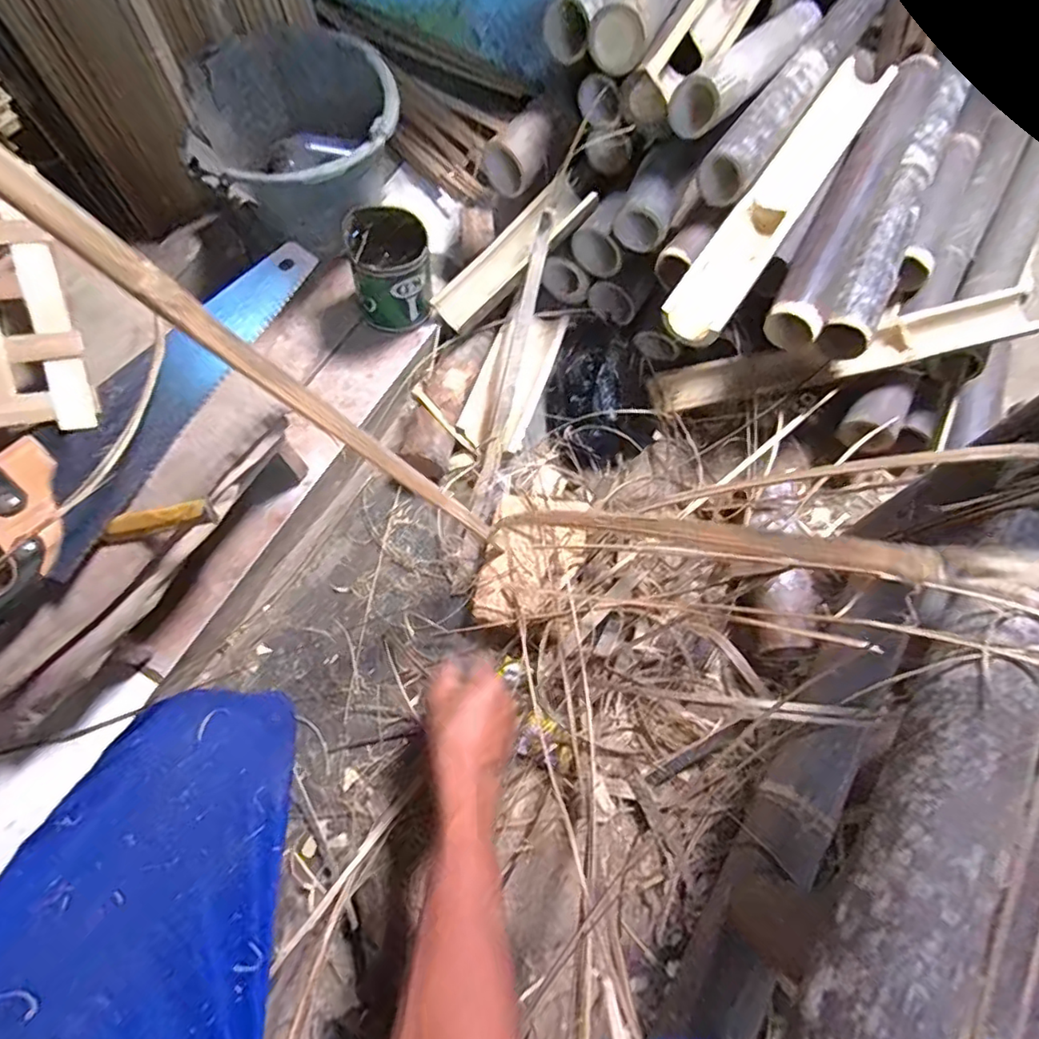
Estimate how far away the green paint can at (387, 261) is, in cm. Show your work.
Edges: (382, 205), (396, 333)
Real size: about 16.4 cm
Size in the image = sqrt((396 - 382)^2 + (333 - 205)^2) = 129 px
Focal length: about 600 px
Distance = focal length * real size / size in the image = 600 * 16.4 / 129 = 76.3 cm
